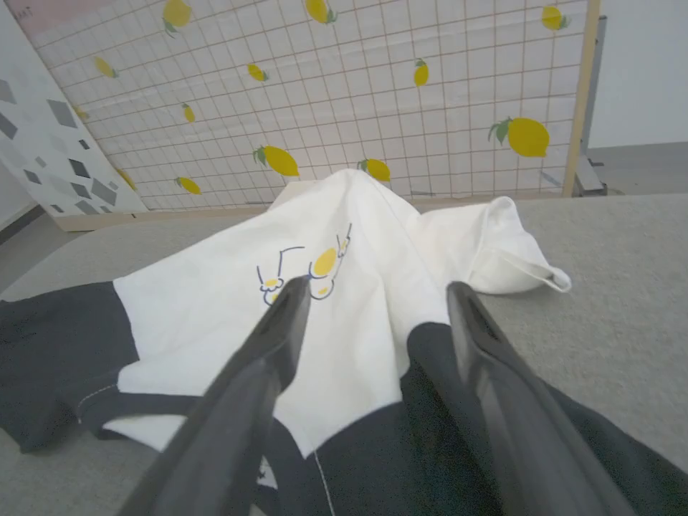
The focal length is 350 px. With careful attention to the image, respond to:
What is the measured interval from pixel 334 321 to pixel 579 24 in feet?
2.219

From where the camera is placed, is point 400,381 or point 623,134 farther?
point 623,134

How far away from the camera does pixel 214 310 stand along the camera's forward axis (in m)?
0.265

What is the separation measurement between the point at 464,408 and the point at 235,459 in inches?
4.03

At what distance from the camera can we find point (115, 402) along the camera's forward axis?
0.186 metres

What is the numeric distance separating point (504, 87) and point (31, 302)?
761 mm

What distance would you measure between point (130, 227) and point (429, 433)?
49.0 cm

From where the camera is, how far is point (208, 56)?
793 mm

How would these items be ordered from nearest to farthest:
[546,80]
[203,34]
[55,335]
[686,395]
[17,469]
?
[686,395]
[17,469]
[55,335]
[546,80]
[203,34]

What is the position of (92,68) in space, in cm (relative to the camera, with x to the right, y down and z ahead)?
(-63.2, -47.7, 90.3)

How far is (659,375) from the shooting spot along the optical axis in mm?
159

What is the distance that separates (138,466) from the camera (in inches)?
7.74

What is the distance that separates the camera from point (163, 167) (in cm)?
106.7

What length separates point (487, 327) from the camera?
0.294 ft

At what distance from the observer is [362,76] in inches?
28.47

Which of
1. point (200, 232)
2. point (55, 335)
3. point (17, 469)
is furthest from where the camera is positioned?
point (200, 232)

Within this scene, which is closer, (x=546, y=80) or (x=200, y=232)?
(x=200, y=232)

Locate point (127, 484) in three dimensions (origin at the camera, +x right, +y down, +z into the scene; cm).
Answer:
(-11.4, 12.0, 19.0)

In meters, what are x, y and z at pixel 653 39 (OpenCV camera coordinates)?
(0.640, -0.452, 0.670)

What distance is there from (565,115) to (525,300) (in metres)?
0.614

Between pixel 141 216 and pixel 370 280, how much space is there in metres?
1.243

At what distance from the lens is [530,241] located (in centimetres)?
24.5

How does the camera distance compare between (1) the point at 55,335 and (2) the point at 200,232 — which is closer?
(1) the point at 55,335
